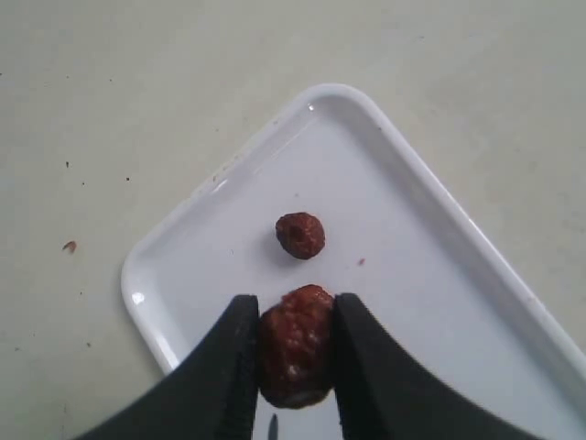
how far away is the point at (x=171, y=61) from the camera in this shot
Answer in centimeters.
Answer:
28.4 centimeters from the camera.
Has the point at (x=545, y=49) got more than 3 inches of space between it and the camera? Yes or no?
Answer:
Yes.
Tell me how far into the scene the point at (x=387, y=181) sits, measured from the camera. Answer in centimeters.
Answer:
23.5 centimeters from the camera.
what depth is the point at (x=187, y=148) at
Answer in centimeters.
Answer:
28.1 centimeters from the camera.
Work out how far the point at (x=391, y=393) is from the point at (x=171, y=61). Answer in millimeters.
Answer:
It comes to 259 millimeters.
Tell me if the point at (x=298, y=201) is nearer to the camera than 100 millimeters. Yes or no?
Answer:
No.
